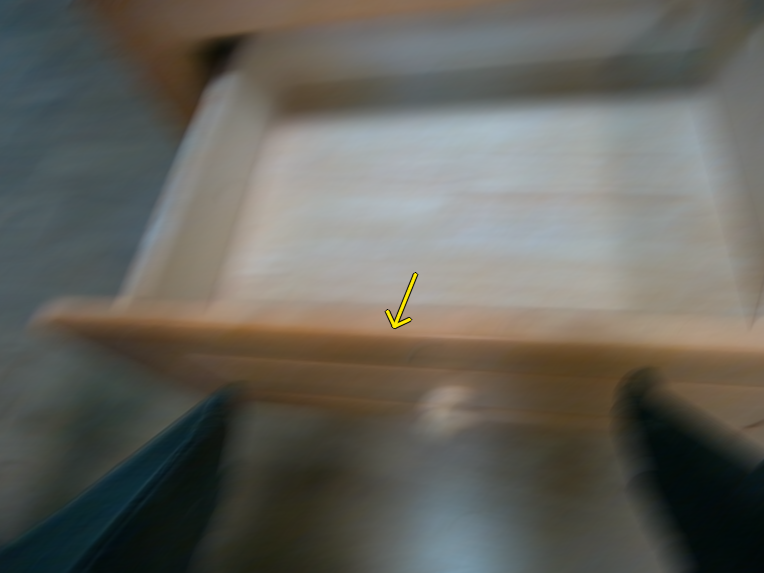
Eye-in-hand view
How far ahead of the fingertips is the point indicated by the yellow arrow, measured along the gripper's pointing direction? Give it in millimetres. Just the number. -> 77
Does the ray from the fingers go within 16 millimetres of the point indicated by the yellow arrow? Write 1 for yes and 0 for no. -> 0
